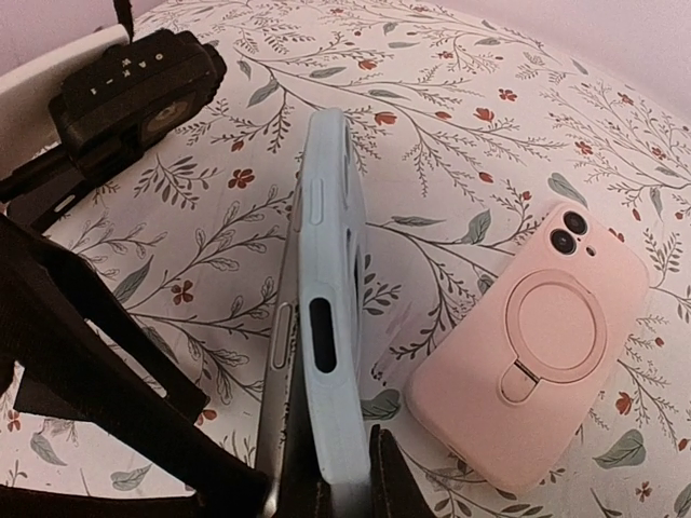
For the point at (94,194) versus the point at (617,43), closer to the camera is the point at (94,194).
In this photo, of the point at (402,330) and the point at (363,18), the more distant one is the point at (363,18).
The distance from the camera to the point at (447,230) is 193 millimetres.
The scene depth at the point at (468,220) is 196 millimetres.
